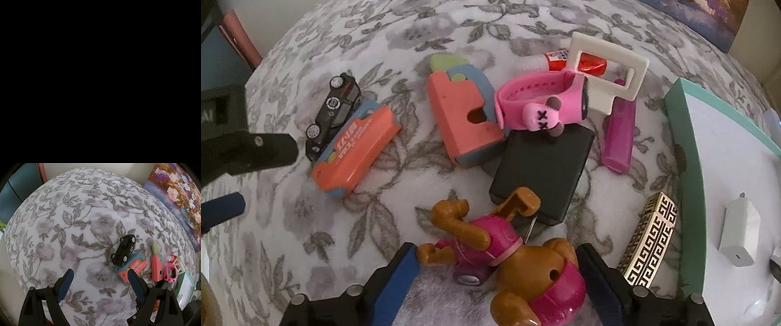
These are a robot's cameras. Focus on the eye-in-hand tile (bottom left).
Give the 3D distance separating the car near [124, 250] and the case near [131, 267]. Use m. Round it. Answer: Approx. 0.04 metres
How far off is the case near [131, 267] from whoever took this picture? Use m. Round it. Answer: Approx. 0.14 metres
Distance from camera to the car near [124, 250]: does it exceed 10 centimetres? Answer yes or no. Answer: Yes
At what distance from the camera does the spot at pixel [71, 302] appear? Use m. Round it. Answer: Approx. 0.13 metres
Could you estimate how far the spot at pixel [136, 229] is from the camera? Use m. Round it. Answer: Approx. 0.19 metres
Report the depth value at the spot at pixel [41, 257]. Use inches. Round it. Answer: Approx. 6 inches
